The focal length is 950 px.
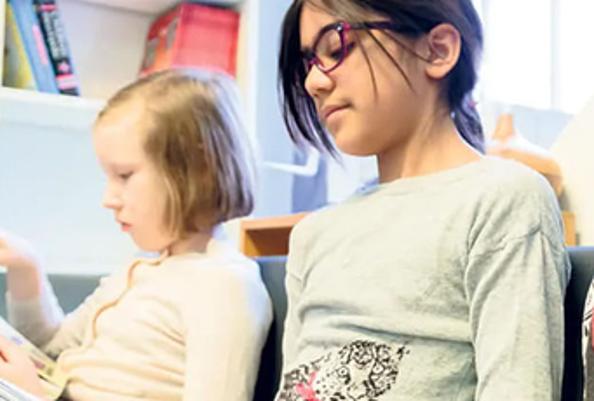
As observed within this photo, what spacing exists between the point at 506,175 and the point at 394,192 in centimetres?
14

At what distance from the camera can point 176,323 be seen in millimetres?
1204

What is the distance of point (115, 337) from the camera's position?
124 centimetres

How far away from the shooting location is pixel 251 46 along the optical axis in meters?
2.36

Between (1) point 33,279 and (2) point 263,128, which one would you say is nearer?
(1) point 33,279

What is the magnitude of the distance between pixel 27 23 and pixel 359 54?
4.39 feet

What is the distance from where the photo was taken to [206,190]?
1297 millimetres

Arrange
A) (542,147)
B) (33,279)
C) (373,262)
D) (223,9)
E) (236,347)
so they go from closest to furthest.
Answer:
1. (373,262)
2. (236,347)
3. (33,279)
4. (542,147)
5. (223,9)

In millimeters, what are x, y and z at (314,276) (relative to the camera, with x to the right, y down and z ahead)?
(19, 83, 1038)

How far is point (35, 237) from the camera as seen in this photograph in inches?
94.1

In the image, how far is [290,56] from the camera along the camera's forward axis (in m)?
1.14

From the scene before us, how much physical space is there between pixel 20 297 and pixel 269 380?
45 centimetres

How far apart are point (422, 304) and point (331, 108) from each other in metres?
0.25

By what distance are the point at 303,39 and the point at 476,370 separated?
0.43 metres

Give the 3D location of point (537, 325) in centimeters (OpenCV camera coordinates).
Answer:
(21, 11, 80)

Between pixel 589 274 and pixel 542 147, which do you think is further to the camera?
pixel 542 147

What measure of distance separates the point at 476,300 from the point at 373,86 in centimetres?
27

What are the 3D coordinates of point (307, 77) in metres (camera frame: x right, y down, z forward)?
(0.01, -0.14, 1.07)

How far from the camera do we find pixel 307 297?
1.03 meters

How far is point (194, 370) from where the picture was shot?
1123mm

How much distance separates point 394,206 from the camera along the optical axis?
3.27ft

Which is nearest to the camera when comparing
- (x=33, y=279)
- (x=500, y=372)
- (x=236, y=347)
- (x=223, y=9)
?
(x=500, y=372)

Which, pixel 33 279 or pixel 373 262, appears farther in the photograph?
pixel 33 279
